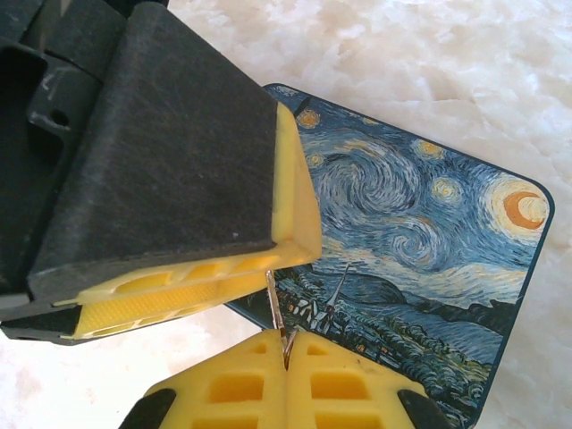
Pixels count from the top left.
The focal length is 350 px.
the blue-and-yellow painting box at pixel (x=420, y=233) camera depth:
17 cm
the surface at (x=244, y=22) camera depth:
35 cm
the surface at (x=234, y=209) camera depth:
6 cm
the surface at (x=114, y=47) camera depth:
7 cm
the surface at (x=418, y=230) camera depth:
17 cm
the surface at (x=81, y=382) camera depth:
24 cm
